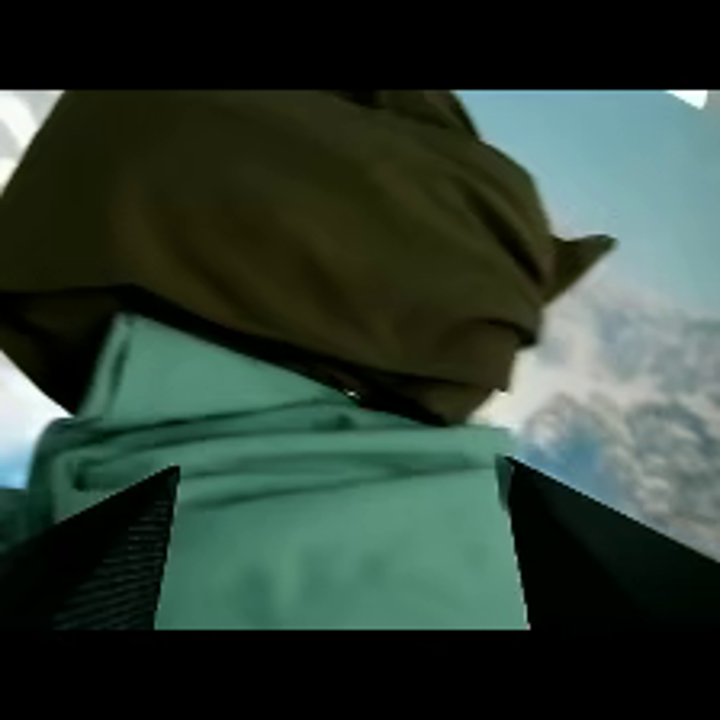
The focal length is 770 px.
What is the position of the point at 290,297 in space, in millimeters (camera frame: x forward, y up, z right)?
(276, 27, -16)

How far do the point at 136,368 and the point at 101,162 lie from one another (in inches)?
2.80

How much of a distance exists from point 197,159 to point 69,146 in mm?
44

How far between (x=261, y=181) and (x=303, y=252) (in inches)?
1.14

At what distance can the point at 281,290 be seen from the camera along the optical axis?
275 millimetres

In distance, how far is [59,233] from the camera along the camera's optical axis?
25.8cm

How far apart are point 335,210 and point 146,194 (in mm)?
68

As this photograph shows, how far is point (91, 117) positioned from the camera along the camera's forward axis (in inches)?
10.48

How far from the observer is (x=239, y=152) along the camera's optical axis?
27.3 cm

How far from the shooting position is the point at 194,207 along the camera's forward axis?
26.5 centimetres

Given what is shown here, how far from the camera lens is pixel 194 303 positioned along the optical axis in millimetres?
264

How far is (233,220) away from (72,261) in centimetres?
5.6

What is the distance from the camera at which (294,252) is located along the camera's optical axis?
274mm

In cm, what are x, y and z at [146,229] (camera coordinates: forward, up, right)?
(25.9, 4.8, -6.4)

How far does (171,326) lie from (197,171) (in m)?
0.054

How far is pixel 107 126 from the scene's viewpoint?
26.4 cm

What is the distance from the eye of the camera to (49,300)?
0.263 meters

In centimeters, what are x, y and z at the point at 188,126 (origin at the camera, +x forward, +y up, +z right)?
(26.9, 8.6, -5.1)
